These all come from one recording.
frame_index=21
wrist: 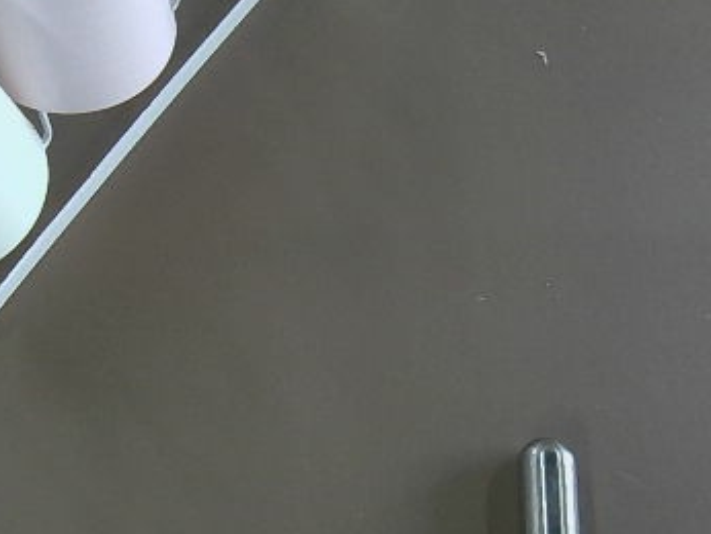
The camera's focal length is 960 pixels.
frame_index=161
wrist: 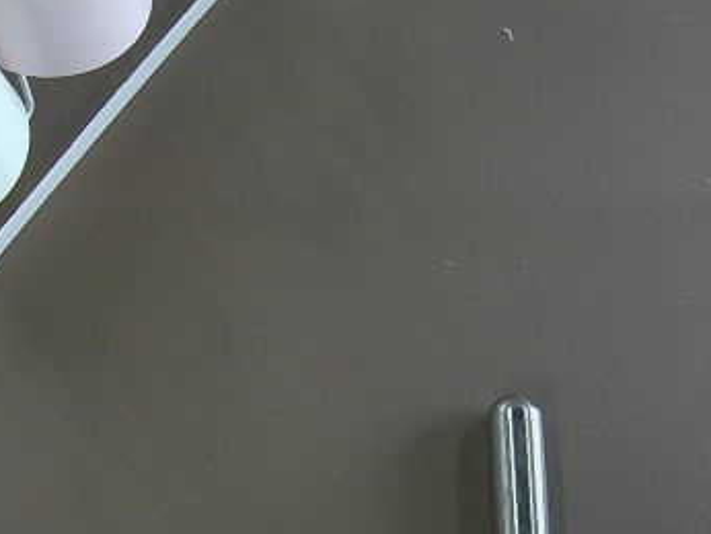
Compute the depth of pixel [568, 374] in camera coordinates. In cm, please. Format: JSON {"value_cm": 44.6}
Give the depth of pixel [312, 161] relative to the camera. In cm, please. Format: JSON {"value_cm": 46.2}
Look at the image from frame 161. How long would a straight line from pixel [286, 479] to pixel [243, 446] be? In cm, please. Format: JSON {"value_cm": 2.4}
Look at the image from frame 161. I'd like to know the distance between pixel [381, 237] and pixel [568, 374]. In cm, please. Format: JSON {"value_cm": 10.8}
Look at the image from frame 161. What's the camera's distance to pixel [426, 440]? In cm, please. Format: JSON {"value_cm": 42.9}
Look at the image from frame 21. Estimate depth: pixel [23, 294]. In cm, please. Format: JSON {"value_cm": 41.7}
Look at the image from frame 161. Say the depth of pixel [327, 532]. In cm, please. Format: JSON {"value_cm": 41.2}
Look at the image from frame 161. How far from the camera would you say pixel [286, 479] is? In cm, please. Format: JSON {"value_cm": 41.7}
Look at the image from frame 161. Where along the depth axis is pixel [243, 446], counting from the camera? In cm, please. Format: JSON {"value_cm": 41.9}
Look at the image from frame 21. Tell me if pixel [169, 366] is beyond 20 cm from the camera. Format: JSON {"value": true}
